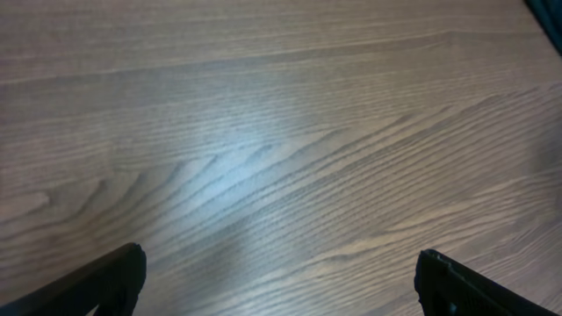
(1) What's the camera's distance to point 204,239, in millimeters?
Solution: 251 mm
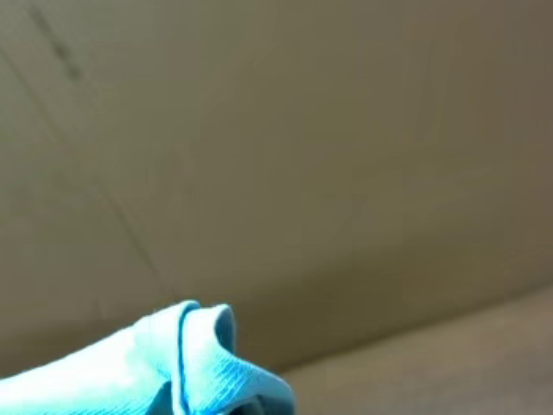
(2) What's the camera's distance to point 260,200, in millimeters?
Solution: 620 mm
